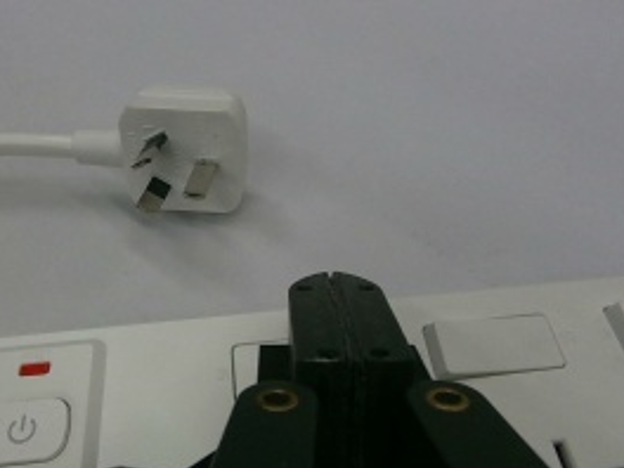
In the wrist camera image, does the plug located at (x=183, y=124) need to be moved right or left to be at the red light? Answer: left
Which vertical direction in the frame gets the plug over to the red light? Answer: down
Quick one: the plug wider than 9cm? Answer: no
